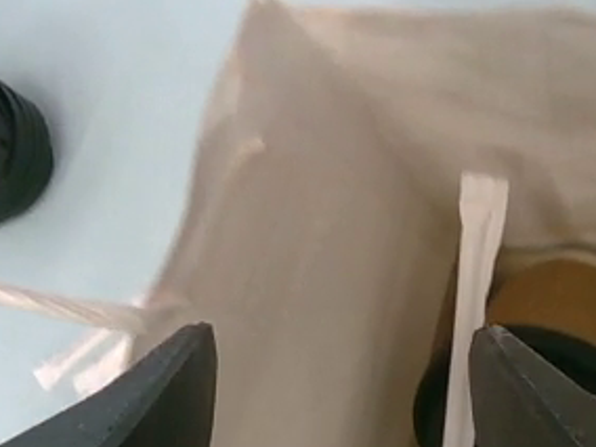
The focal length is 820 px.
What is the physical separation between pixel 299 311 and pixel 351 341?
0.139 feet

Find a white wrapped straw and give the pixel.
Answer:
(462, 435)

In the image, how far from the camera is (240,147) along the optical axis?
0.577ft

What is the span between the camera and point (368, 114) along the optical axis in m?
0.224

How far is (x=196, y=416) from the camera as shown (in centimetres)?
13.3

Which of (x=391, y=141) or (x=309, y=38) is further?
(x=391, y=141)

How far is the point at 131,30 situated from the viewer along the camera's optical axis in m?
0.519

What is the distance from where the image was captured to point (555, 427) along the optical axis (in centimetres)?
9.3

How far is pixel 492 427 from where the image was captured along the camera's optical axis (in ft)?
0.438

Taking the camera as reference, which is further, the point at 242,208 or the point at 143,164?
the point at 143,164

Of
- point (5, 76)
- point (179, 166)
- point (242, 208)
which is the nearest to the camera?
point (242, 208)

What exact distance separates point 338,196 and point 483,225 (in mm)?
55

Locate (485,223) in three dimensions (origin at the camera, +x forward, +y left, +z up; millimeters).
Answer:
(251, -58, 0)

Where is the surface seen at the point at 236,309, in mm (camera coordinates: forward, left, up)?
(189, 14, -20)

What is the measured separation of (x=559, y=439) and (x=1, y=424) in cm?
45.3

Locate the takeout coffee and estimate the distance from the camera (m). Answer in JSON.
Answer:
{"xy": [567, 330], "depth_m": 0.271}

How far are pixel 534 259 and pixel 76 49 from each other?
332mm

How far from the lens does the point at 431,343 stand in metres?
0.334

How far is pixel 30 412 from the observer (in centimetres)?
47.9
